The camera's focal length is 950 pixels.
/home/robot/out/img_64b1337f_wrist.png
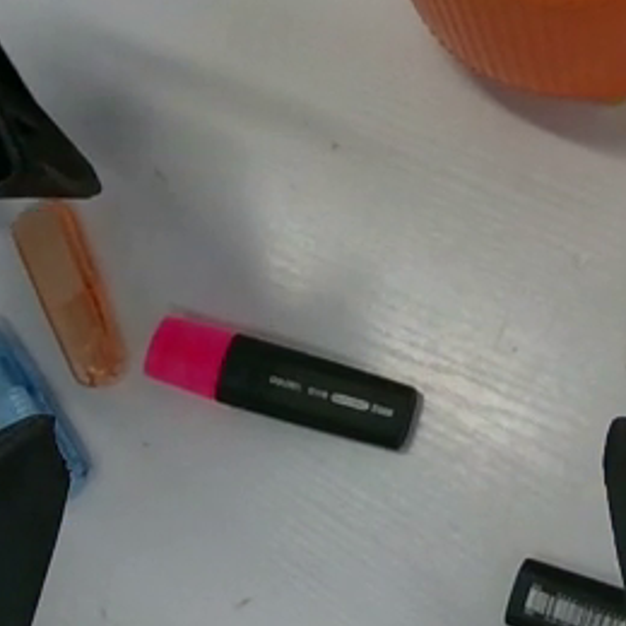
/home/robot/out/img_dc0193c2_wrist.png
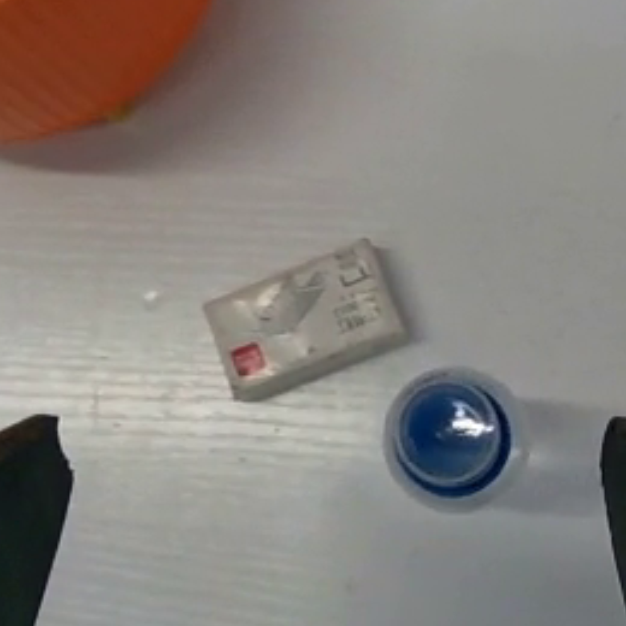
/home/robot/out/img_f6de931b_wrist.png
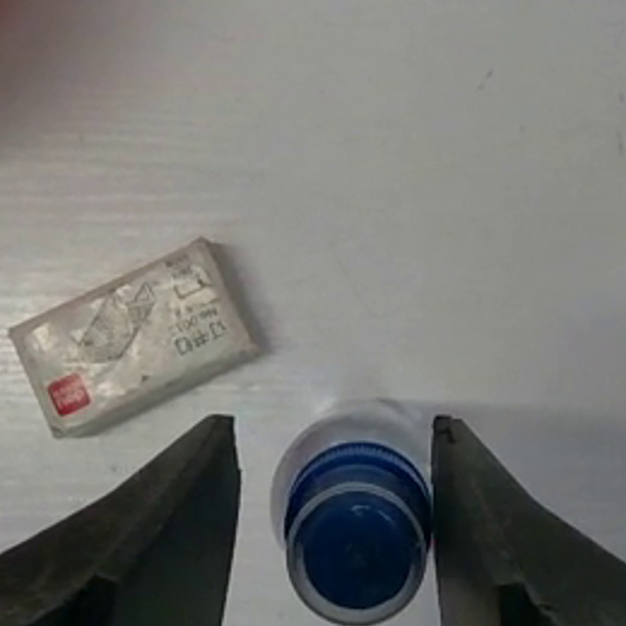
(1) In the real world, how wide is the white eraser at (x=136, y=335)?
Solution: ~3.1 cm
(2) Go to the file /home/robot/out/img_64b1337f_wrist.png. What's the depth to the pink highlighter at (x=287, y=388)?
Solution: ~34.7 cm
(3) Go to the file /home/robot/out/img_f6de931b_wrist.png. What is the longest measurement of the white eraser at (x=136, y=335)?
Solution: ~5.4 cm
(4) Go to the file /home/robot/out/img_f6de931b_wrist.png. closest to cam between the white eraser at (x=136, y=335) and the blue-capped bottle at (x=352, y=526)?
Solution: the blue-capped bottle
